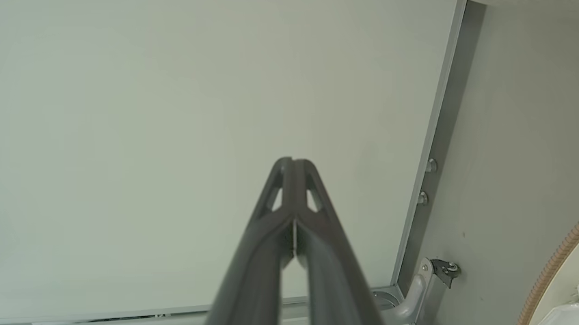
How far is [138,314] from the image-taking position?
0.994 metres

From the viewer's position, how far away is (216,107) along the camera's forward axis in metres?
0.716

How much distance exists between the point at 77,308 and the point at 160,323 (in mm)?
277

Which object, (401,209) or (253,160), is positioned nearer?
(253,160)

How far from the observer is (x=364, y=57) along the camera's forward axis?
0.689m

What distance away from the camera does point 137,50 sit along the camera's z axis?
640 millimetres

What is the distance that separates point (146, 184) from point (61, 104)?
24.2 cm

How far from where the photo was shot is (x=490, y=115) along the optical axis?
28.25 inches

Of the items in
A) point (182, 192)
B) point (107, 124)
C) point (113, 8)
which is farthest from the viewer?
point (182, 192)

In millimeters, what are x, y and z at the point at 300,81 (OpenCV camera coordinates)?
(22, -171, 704)

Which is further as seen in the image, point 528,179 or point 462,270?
point 462,270

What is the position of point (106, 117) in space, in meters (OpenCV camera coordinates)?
(-0.388, -0.097, 0.698)

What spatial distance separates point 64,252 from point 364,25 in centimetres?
92.9

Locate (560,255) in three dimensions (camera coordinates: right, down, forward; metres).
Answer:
(0.301, 0.104, 0.366)

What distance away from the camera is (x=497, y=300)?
2.309ft

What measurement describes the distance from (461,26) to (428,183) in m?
0.453

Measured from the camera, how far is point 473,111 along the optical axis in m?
0.775

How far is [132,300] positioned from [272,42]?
834 mm

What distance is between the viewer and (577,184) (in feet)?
1.718

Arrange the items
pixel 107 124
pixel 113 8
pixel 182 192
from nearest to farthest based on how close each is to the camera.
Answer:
pixel 113 8
pixel 107 124
pixel 182 192

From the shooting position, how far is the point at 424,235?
1007mm

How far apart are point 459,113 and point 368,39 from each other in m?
0.327

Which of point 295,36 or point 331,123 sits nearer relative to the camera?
point 295,36
